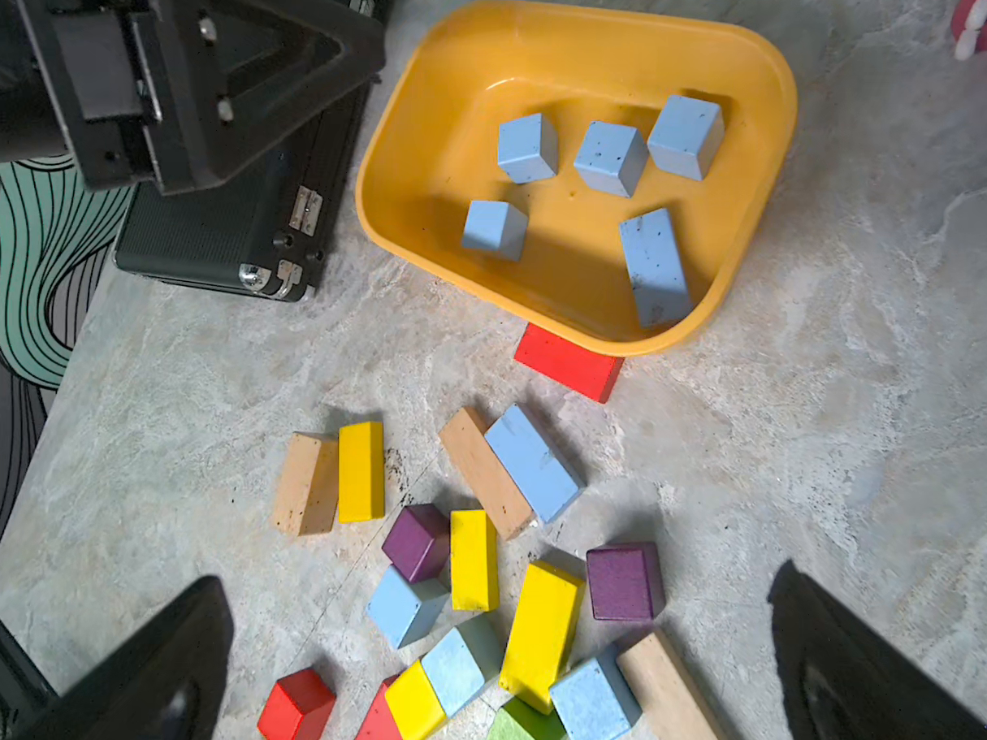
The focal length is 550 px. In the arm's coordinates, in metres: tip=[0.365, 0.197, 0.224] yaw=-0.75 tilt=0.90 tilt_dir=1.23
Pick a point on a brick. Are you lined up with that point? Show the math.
Brick: pixel (487, 477)
Spot straight below the gripper: (684, 540)
Gap right in the picture ≈ -0.107 m
Gap up in the picture ≈ 0.029 m
Picture right, in the arm's axes = (cos(yaw), sin(yaw)) = (cos(-0.75), sin(-0.75)) = (0.732, -0.682)
Picture up, in the arm's axes = (-sin(yaw), cos(yaw)) = (0.682, 0.732)
Move = gap right · picture right + gap up · picture up = -0.107 · (0.732, -0.682) + 0.029 · (0.682, 0.732) = (-0.059, 0.094) m
Goal = tip + move = (0.365, 0.197) + (-0.059, 0.094) = (0.306, 0.291) m
Distance to move = √((-0.059)² + 0.094²) = 0.111 m
Lined up (within 0.02 m)? 0.111 ≥ 0.02, so no
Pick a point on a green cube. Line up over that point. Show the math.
Green cube: pixel (525, 737)
Spot straight below the gripper: (684, 540)
Gap right in the picture ≈ -0.079 m
Gap up in the picture ≈ -0.084 m
Picture right, in the arm's axes = (cos(yaw), sin(yaw)) = (cos(-0.75), sin(-0.75)) = (0.732, -0.682)
Picture up, in the arm's axes = (-sin(yaw), cos(yaw)) = (0.682, 0.732)
Move = gap right · picture right + gap up · picture up = -0.079 · (0.732, -0.682) + (-0.084) · (0.682, 0.732) = (-0.115, -0.008) m
Goal = tip + move = (0.365, 0.197) + (-0.115, -0.008) = (0.250, 0.189) m
Distance to move = √((-0.115)² + (-0.008)²) = 0.115 m
Lined up before the move (within 0.02 m)? 0.115 ≥ 0.02, so no
